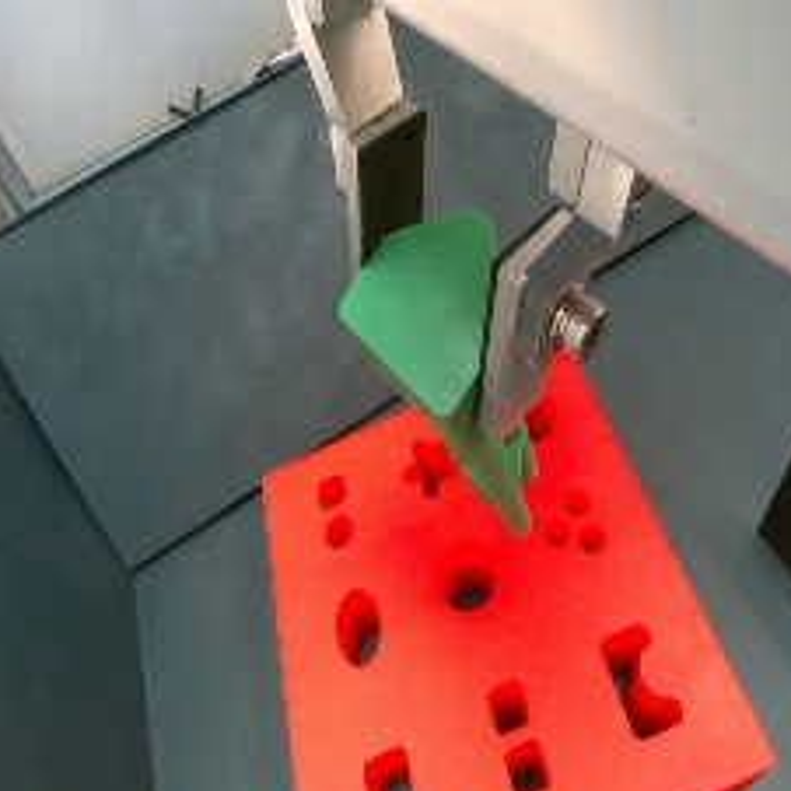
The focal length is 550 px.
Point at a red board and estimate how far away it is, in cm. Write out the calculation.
Location: (544, 705)
Endpoints: (290, 733), (674, 554)
Size in the image = sqrt((674 - 290)^2 + (733 - 554)^2) = 424 px
Actual size ≈ 23.0 cm
Depth = focal length * actual size / size in the image = 550 * 23.0 / 424 = 29.8 cm
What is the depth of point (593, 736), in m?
0.276
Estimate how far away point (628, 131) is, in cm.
7.0
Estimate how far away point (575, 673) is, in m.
0.291
